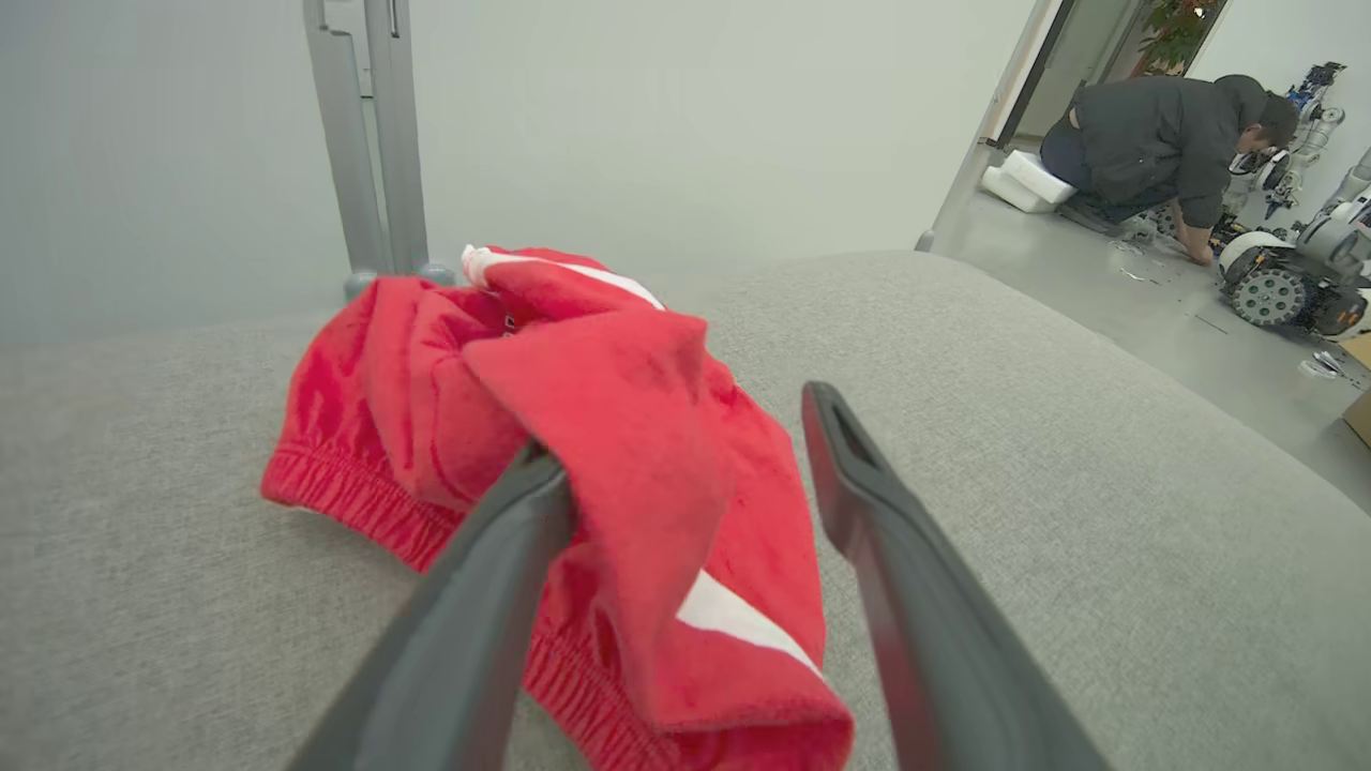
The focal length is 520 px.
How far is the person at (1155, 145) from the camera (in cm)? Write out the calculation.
Actual size ≈ 71.3 cm
Edges: (1075, 94), (1226, 190)
Apparent size = √((1226 - 1075)² + (190 - 94)²) = 179 px
Depth = focal length × actual size / apparent size = 520 × 71.3 / 179 = 207.1 cm
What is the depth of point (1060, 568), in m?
0.232
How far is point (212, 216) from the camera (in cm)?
45.1
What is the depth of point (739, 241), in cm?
81.2
